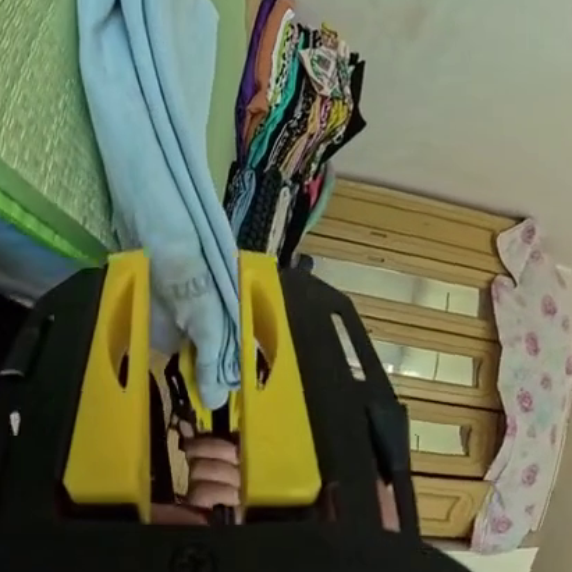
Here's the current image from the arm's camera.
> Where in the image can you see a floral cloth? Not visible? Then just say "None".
x=529, y=368
